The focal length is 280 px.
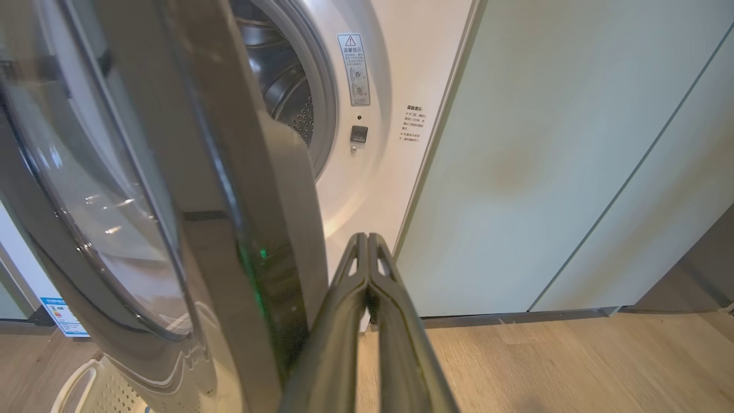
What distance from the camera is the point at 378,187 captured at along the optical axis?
1.352ft

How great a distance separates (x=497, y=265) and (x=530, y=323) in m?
0.37

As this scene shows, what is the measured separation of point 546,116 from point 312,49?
332mm

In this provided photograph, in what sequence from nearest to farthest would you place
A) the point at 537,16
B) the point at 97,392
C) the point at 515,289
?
the point at 537,16 < the point at 97,392 < the point at 515,289

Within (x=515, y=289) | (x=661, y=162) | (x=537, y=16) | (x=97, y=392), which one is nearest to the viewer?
(x=537, y=16)

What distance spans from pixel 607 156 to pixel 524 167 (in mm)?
161

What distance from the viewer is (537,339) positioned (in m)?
0.76

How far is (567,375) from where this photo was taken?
680mm

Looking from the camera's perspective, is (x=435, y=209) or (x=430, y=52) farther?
(x=435, y=209)

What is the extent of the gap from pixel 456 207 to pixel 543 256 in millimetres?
282

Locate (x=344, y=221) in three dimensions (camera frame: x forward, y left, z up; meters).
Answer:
(0.441, 0.033, -0.030)

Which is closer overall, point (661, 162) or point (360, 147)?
point (360, 147)

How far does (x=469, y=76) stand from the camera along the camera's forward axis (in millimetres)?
342

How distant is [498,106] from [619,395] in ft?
2.65

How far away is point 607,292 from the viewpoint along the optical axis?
75.1 cm

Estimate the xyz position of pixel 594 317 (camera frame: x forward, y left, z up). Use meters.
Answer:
(0.868, -0.728, -0.365)

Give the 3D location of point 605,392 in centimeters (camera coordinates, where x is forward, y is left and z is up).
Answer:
(66.0, -59.3, -46.8)

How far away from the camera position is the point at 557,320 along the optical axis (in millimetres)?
826

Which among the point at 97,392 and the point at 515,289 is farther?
the point at 515,289

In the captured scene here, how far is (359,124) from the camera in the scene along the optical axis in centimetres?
37.1

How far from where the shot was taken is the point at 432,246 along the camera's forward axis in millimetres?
511

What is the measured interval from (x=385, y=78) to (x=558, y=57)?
22.6cm

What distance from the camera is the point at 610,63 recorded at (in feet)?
1.21
